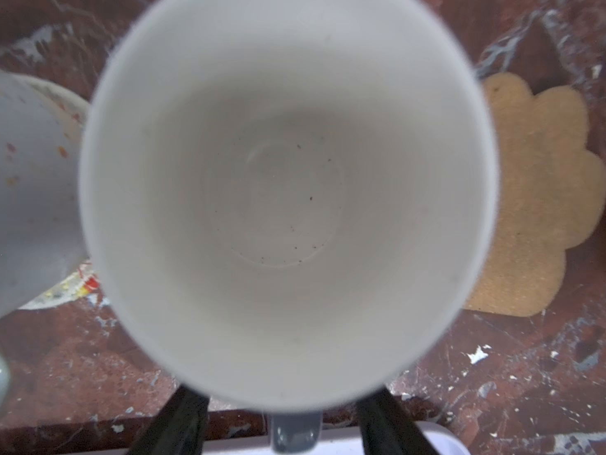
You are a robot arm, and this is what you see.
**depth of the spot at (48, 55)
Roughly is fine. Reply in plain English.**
Somewhere near 0.12 m.

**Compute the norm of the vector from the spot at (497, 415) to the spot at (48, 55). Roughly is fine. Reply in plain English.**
Approximately 0.32 m.

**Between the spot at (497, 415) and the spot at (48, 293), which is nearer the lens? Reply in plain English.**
The spot at (48, 293), by the look of it.

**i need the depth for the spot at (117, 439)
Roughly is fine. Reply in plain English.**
That's 0.15 m.

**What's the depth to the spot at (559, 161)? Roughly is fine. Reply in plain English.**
That's 0.16 m.

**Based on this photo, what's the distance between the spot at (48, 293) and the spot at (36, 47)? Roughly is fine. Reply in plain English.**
approx 0.11 m

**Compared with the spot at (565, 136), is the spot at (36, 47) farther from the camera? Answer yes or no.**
no

